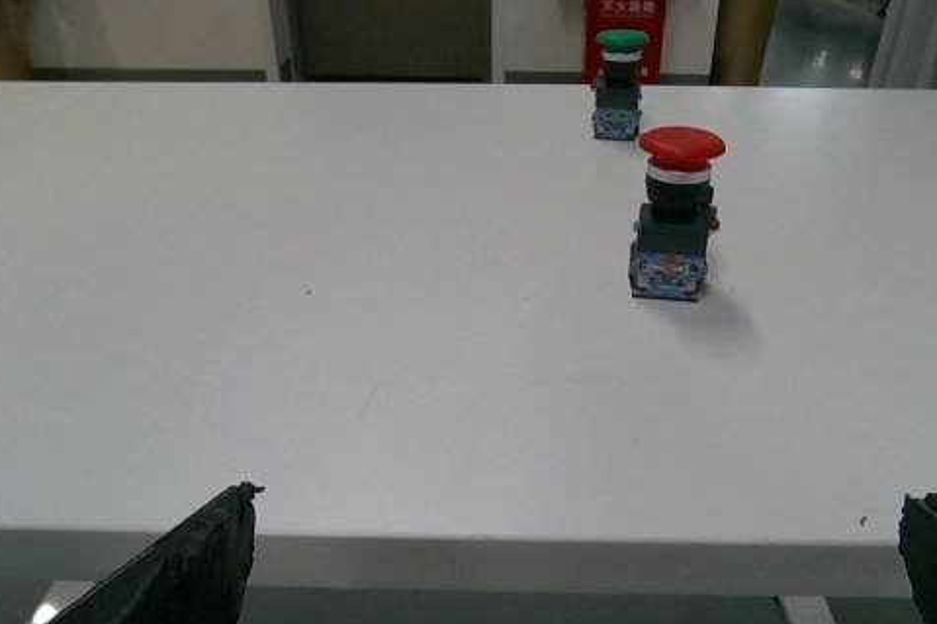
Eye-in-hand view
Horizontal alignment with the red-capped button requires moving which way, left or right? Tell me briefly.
Right for the red-capped button.

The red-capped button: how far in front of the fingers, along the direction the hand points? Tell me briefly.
It's 25.5 cm.

